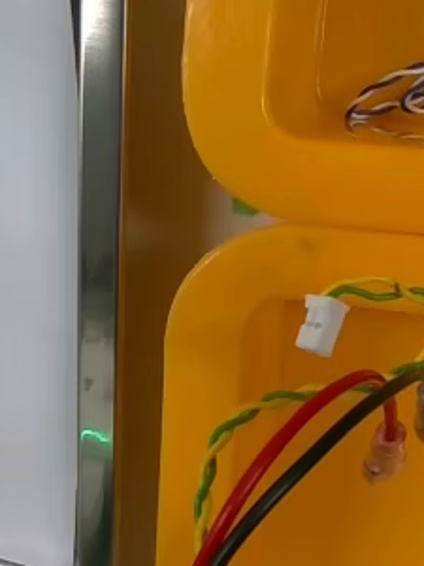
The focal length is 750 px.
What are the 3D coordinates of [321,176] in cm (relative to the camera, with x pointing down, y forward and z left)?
(-2.0, 14.5, -2.0)

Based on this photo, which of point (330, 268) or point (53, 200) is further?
point (53, 200)

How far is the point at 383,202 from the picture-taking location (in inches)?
5.68

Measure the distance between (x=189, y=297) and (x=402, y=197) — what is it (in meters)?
0.046

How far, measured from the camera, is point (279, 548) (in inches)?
9.25

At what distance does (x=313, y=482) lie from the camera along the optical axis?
22.8 centimetres

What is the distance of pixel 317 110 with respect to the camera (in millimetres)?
198

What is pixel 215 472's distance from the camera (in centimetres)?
16.2

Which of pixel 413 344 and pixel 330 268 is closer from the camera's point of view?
pixel 330 268

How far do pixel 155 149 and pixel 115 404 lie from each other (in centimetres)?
7.4

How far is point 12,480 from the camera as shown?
24.7 cm

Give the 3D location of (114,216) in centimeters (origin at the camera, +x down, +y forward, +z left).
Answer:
(-1.6, 19.2, 2.5)

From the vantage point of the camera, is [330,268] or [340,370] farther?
[340,370]

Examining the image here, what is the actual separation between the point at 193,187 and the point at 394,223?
8.8cm

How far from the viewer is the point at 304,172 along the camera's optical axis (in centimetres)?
14.6

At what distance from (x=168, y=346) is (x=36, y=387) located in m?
0.094

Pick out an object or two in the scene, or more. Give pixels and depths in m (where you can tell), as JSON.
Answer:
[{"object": "white plug", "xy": [321, 325]}, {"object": "metal tray", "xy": [98, 170], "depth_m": 0.190}]

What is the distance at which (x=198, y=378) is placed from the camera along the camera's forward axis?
0.521ft
